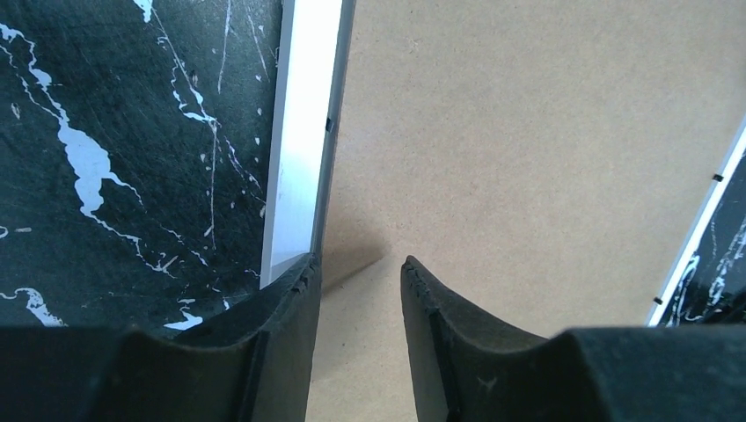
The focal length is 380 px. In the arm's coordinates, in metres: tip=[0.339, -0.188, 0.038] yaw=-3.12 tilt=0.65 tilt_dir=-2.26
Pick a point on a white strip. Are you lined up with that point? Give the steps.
White strip: at (736, 153)
Where the gripper would land if lowered straight down: (346, 245)
Offset right in the picture ≈ 0.310 m
Offset up in the picture ≈ 0.009 m
Picture right, in the arm's axes = (cos(yaw), sin(yaw)) = (cos(-3.12), sin(-3.12)) = (-1.000, -0.022)
Picture up, in the arm's axes = (-sin(yaw), cos(yaw)) = (0.022, -1.000)
Move = offset right × picture right + offset up × picture up = 0.310 × (-1.000, -0.022) + 0.009 × (0.022, -1.000) = (-0.310, -0.016) m
New position = tip + move = (0.339, -0.188) + (-0.310, -0.016) = (0.029, -0.204) m
Length of the move = √((-0.310)² + (-0.016)²) = 0.310 m
Lined up (within 0.02 m)? 0.310 ≥ 0.02, so no
